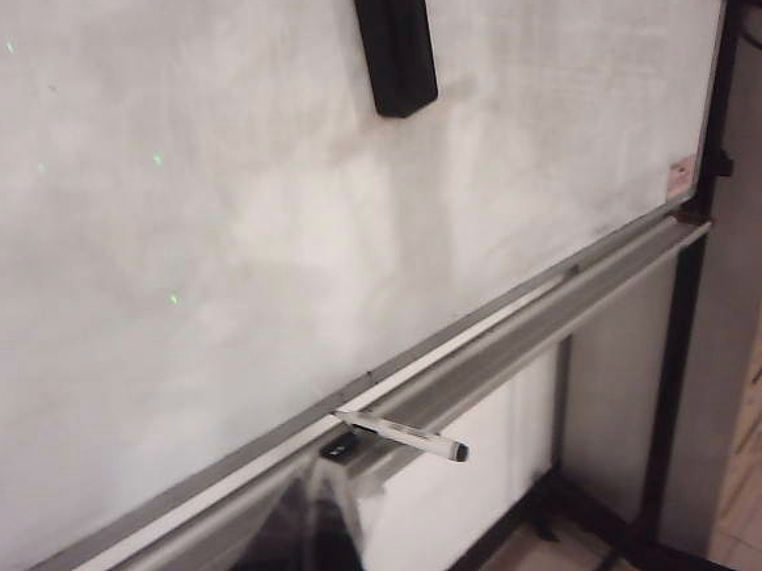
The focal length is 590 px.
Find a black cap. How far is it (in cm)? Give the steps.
Position in the image: (344, 446)
Endpoints: (325, 458), (357, 439)
Size in pixels = sqrt((357 - 325)^2 + (458 - 439)^2) = 37 px
True size ≈ 3.3 cm
Distance = focal length * true size / size in pixels = 590 * 3.3 / 37 = 52.6 cm
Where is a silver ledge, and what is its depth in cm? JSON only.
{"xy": [551, 323], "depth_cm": 70.9}
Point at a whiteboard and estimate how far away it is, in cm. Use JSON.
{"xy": [196, 204], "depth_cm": 39.5}
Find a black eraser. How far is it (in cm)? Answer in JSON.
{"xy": [392, 26], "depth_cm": 44.6}
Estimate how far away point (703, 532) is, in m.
1.42
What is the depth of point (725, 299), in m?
1.19
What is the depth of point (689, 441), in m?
1.35
